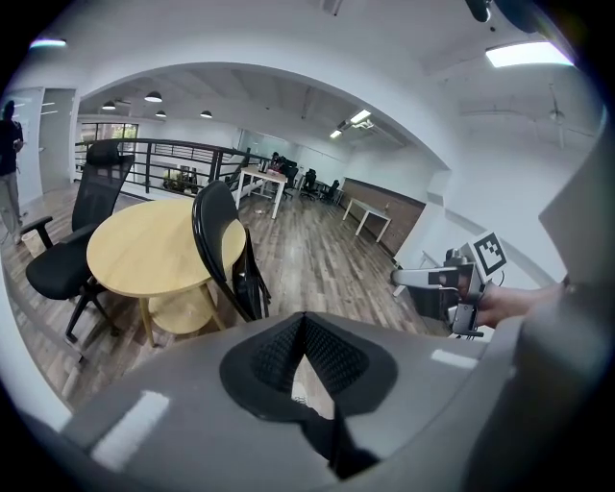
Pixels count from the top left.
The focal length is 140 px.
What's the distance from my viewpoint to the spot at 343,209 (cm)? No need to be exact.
Approx. 614 centimeters.

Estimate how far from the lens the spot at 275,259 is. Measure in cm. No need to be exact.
Approx. 165 centimeters.

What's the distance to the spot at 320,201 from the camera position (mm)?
Approx. 6070 millimeters.

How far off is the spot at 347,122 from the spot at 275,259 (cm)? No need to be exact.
Approx. 443 centimeters.

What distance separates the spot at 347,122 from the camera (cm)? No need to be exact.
Approx. 344 centimeters.

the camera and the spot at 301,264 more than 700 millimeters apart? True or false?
True.

